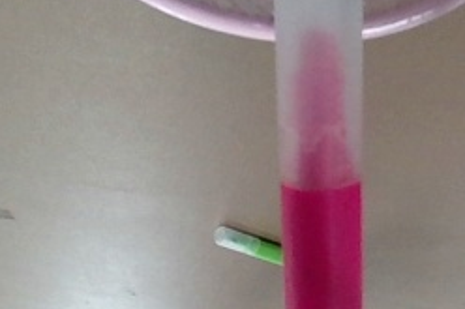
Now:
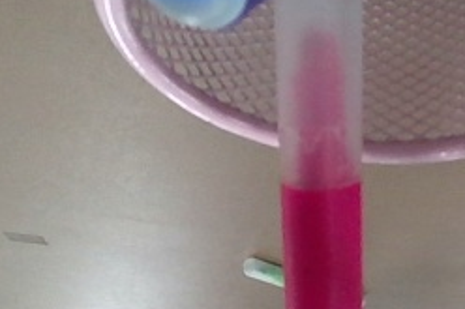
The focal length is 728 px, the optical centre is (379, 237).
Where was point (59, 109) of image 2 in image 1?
[12, 60]
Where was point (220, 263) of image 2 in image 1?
[191, 233]
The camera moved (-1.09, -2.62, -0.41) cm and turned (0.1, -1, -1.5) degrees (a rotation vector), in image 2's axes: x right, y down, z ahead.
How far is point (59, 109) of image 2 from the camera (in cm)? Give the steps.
Same point in image 1: (12, 60)
Lens distortion: small
Without the rotation = (12, 60) rotated by (-0.1, 1, 1.5) degrees = (33, 54)
Shift in y = 54 - 109 = -55 px
Pixels from centre = 54 - 237 = -183 px
Depth = (focal length * move down - pixels from centre * move ahead) / shift = (728 * (-2.62) - (-183) * (-0.41)) / (-55) = (-1907.36 - 75.03) / (-55) = -1982.39 / (-55) = 36.0 cm
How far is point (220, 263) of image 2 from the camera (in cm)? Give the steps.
Same point in image 1: (191, 233)
Lens distortion: small
Without the rotation = (191, 233) rotated by (-0.1, 1, 1.5) degrees = (205, 230)
Shift in y = 230 - 263 = -33 px
Pixels from centre = 230 - 237 = -7 px
Depth = (focal length * move down - pixels from centre * move ahead) / shift = (728 * (-2.62) - (-7) * (-0.41)) / (-33) = (-1907.36 - 2.87) / (-33) = -1910.23 / (-33) = 57.9 cm
